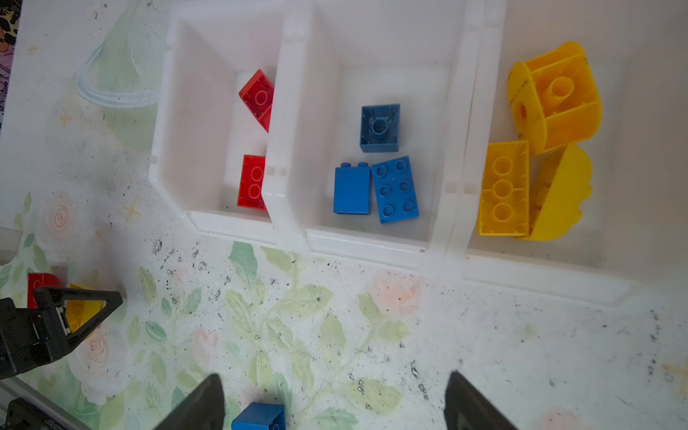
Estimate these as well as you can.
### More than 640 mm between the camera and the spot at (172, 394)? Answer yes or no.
No.

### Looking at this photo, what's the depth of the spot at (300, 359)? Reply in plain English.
Estimated at 257 mm.

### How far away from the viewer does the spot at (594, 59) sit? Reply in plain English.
The depth is 212 mm.

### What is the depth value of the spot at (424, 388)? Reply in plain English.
226 mm, roughly.

